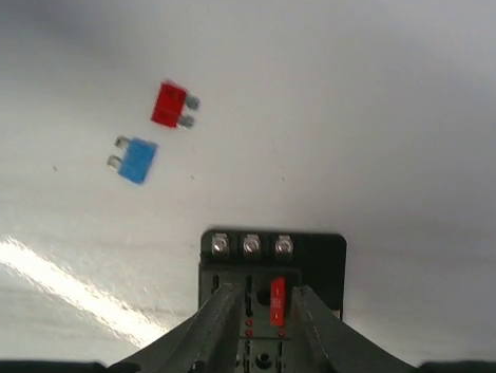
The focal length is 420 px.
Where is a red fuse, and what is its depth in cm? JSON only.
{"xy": [278, 287], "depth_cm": 18.9}
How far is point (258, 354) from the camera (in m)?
0.194
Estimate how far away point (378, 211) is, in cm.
20.3
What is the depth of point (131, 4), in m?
0.190
